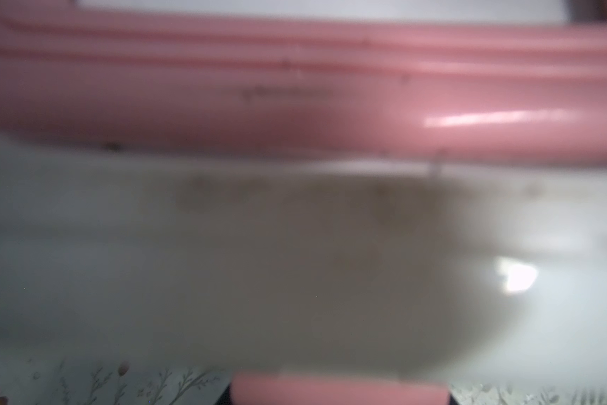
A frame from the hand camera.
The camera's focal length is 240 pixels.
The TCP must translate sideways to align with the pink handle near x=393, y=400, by 1.5 centimetres right.
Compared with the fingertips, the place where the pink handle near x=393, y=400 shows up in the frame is lower.
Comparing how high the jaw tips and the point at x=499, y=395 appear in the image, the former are higher.
